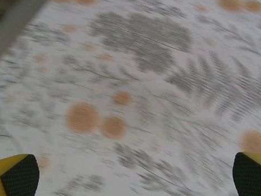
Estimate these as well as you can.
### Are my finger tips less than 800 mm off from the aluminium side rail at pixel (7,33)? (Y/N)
Y

